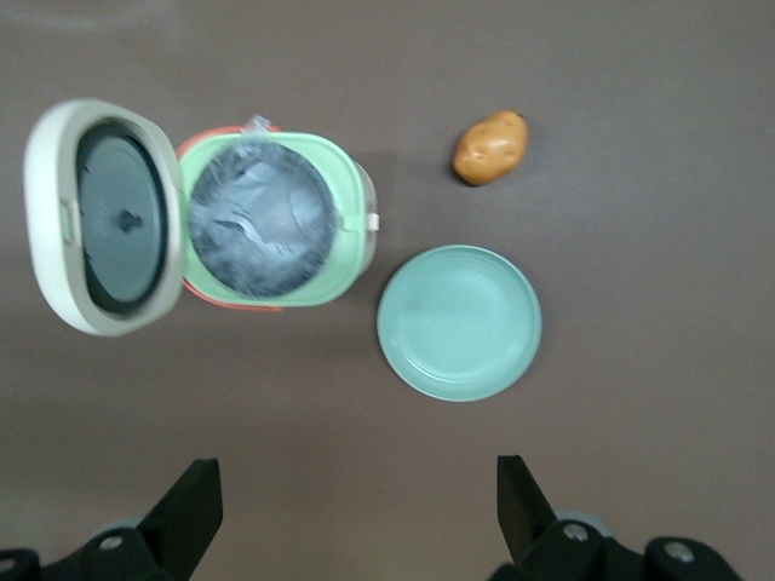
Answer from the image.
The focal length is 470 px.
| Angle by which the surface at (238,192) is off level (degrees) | 1 |
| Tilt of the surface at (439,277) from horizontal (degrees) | 8 |
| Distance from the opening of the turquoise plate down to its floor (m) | 0.017 |
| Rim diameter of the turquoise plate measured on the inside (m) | 0.187 |
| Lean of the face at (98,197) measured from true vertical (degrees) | 1 |
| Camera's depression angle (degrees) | 80 |
